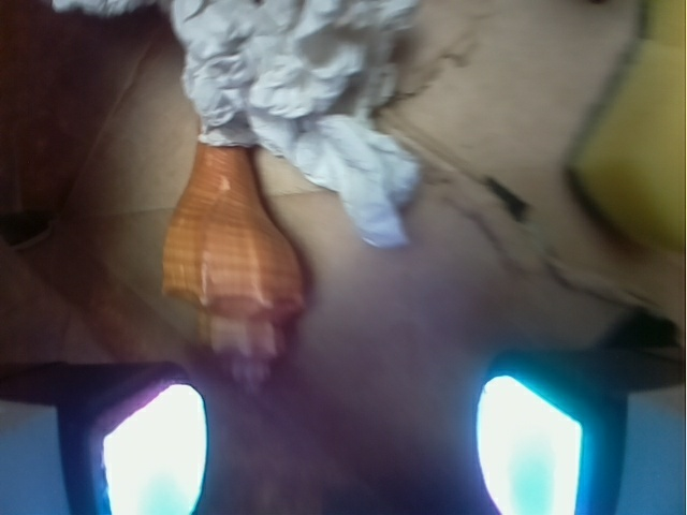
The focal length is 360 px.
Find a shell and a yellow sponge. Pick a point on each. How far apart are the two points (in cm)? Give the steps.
Shell: pixel (227, 255), depth ≈ 7.8 cm
Yellow sponge: pixel (640, 140), depth ≈ 6.0 cm
Difference in the image plane ≈ 8.3 cm
Depth difference = 7.8 - 6.0 = 1.8 cm
Distance = sqrt(difference in the image plane^2 + depth difference^2) = sqrt(8.3^2 + 1.8^2) = 8.5 cm
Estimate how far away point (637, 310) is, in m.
0.083
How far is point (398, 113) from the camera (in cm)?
8.4
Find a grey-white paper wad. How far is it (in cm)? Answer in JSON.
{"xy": [291, 76], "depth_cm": 6.5}
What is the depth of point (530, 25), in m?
0.076
